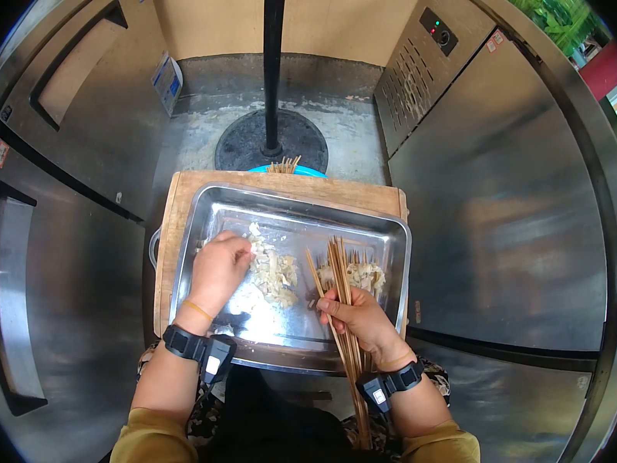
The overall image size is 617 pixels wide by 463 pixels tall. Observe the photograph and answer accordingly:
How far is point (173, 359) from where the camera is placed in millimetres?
224

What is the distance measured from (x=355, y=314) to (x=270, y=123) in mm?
560

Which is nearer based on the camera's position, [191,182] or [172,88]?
[191,182]

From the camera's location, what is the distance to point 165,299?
14.37 inches

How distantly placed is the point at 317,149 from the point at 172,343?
0.768m

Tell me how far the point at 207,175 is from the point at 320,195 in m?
0.226

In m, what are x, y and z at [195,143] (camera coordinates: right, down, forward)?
(-0.446, -0.349, 0.814)

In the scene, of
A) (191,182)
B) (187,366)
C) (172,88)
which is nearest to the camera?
(187,366)

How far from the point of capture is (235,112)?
0.864 m

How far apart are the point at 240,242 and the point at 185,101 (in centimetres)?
86.1

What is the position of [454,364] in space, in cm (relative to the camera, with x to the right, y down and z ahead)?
(33.5, 30.1, 40.4)

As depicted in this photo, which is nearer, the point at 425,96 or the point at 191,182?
the point at 191,182

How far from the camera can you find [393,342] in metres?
0.276

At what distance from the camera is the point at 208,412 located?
283 millimetres

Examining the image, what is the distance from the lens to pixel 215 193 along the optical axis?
0.398 m

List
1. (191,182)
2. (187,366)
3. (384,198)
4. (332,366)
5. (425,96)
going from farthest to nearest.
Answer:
1. (425,96)
2. (384,198)
3. (191,182)
4. (332,366)
5. (187,366)

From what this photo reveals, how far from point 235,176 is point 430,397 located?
49.9 centimetres

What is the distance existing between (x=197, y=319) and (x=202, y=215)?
187mm

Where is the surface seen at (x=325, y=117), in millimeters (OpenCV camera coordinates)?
(72, -484, 921)

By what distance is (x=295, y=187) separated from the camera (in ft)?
1.459

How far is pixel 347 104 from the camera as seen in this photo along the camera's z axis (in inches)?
36.99

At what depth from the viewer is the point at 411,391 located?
25.2 cm
